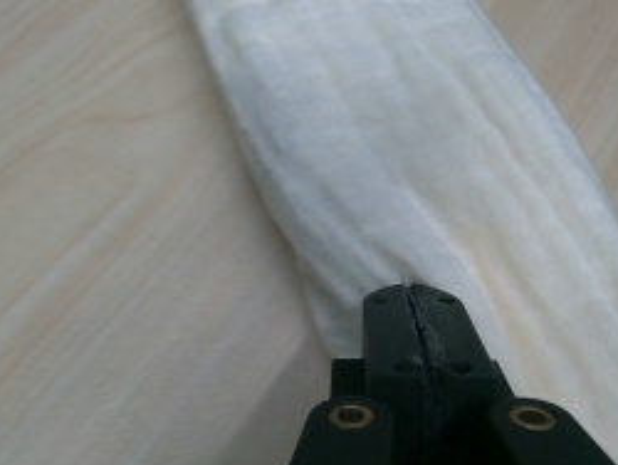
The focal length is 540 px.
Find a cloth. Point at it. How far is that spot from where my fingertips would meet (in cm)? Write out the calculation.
Where the fingertips would meet: at (406, 332), depth: about 11.4 cm
Cloth: at (428, 179), depth: about 11.7 cm
Ahead = object depth - fingertip depth = 11.7 - 11.4 = 0.3 cm
Right of the fingertips: about 0.5 cm
Down from the fingertips: about -3.3 cm
Distance = sqrt(ahead^2 + right^2 + down^2) = sqrt(0.3^2 + 0.5^2 + (-3.3)^2) = 3.4 cm
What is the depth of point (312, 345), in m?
0.117
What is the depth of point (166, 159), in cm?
13.6
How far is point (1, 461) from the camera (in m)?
0.109
